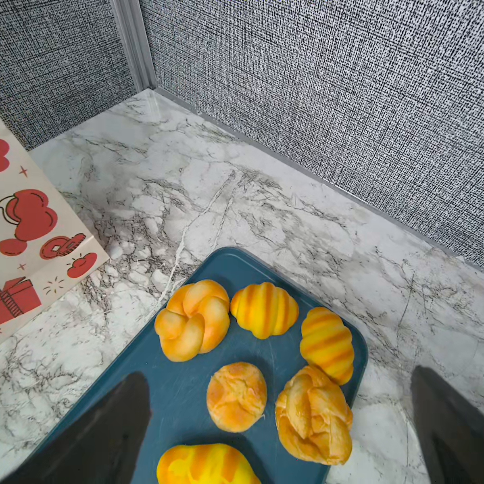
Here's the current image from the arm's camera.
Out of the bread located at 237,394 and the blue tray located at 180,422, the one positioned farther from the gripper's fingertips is the blue tray.
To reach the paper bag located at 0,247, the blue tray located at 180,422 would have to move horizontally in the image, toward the left.
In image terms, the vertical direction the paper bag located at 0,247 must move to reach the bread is down.
